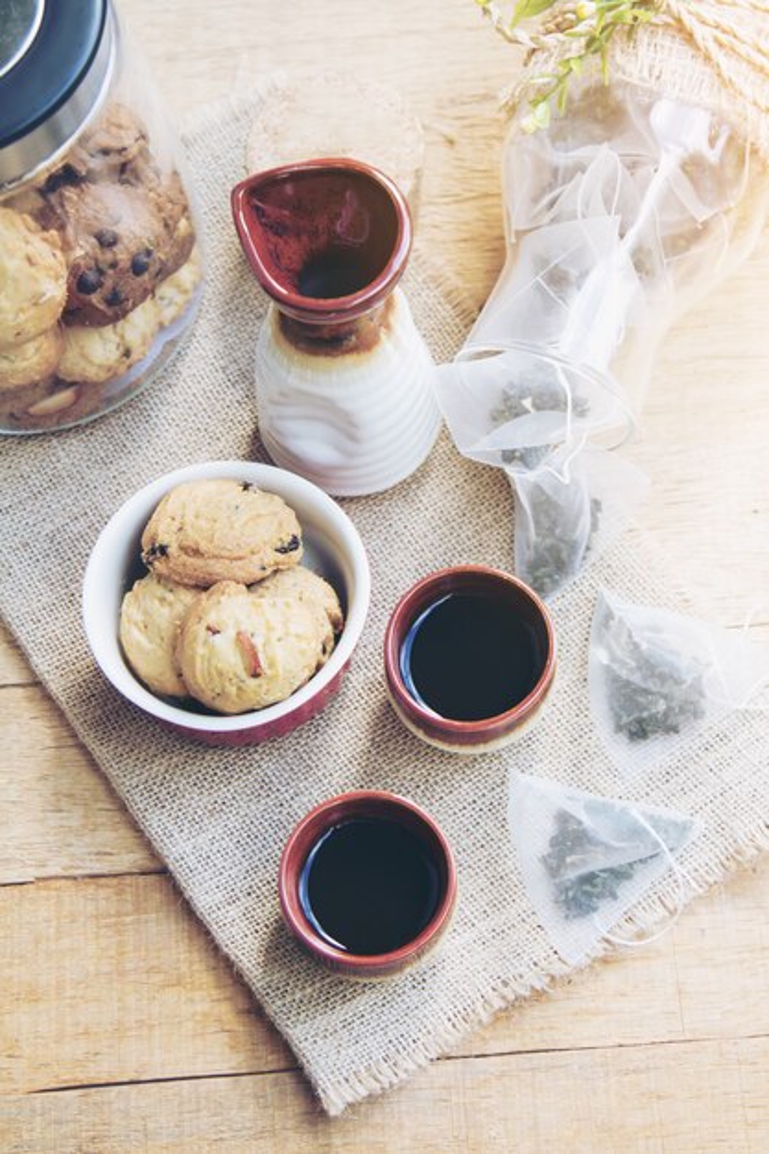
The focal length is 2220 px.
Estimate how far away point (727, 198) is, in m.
0.83
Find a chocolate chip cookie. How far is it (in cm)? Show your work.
Location: (220, 533)
Opposite edges: (142, 537), (301, 531)
Size in pixels = sqrt((301 - 142)^2 + (537 - 531)^2) = 159 px
True size: about 5.5 cm
Depth = focal length * true size / size in pixels = 2220 * 5.5 / 159 = 76.8 cm
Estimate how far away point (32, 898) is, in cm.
80.7
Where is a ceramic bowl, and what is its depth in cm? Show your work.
Location: (319, 557)
Opposite edges: (87, 631), (367, 568)
Size in pixels = sqrt((367 - 87)^2 + (631 - 568)^2) = 287 px
True size: about 10.2 cm
Depth = focal length * true size / size in pixels = 2220 * 10.2 / 287 = 78.9 cm
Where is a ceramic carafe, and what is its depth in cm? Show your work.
Location: (336, 325)
Opposite edges: (310, 163), (362, 491)
Size in pixels = sqrt((362 - 310)^2 + (491 - 163)^2) = 332 px
True size: about 11.8 cm
Depth = focal length * true size / size in pixels = 2220 * 11.8 / 332 = 78.9 cm
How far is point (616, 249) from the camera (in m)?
0.82
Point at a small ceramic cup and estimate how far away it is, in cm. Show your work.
Location: (487, 725)
Opposite edges: (456, 753), (480, 566)
Size in pixels = sqrt((480 - 456)^2 + (753 - 566)^2) = 189 px
True size: about 6.6 cm
Depth = focal length * true size / size in pixels = 2220 * 6.6 / 189 = 77.5 cm
